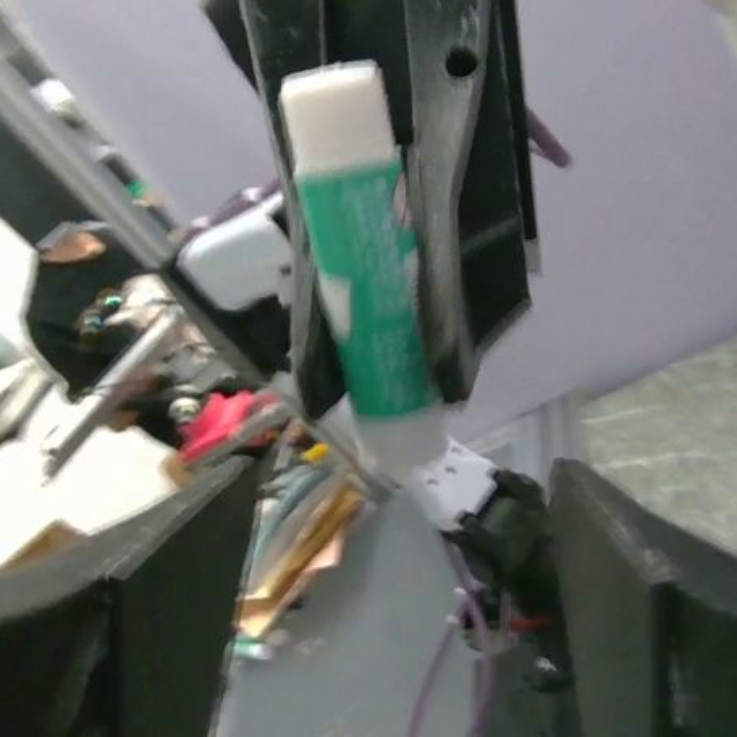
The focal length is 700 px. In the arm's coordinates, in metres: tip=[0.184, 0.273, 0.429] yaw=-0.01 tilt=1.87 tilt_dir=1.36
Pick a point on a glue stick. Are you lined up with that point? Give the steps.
Glue stick: at (338, 128)
Going straight down, the gripper lands at: (407, 472)
Gap right in the image ~ 0.031 m, ignoring height (the point only appears left of the landing spot because of the viewpoint)
Gap up in the image ~ 0.001 m
Image right, in the arm's axes = (cos(yaw), sin(yaw)) = (cos(-0.01), sin(-0.01)) = (1.000, -0.010)
Image up, in the arm's axes = (-sin(yaw), cos(yaw)) = (0.010, 1.000)
Move = gap right * image right + gap up * image up = 0.031 * (1.000, -0.010) + 0.001 * (0.010, 1.000) = (0.031, 0.001) m
Goal = tip + move = (0.184, 0.273) + (0.031, 0.001) = (0.215, 0.274) m
Length of the move = sqrt(0.031**2 + 0.001**2) = 0.031 m
Lined up (within 0.02 m)? 0.031 >= 0.02, so no
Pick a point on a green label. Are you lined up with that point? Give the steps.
Green label: at (357, 218)
Going straight down, the gripper lands at: (407, 472)
Gap right in the image ~ 0.025 m, ignoring height (the point only appears left of the landing spot because of the viewpoint)
Gap up in the image ~ -0.002 m
Image right, in the arm's axes = (cos(yaw), sin(yaw)) = (cos(-0.01), sin(-0.01)) = (1.000, -0.010)
Image up, in the arm's axes = (-sin(yaw), cos(yaw)) = (0.010, 1.000)
Move = gap right * image right + gap up * image up = 0.025 * (1.000, -0.010) + (-0.002) * (0.010, 1.000) = (0.025, -0.002) m
Goal = tip + move = (0.184, 0.273) + (0.025, -0.002) = (0.209, 0.271) m
Length of the move = sqrt(0.025**2 + (-0.002)**2) = 0.025 m
Lined up (within 0.02 m)? 0.025 >= 0.02, so no
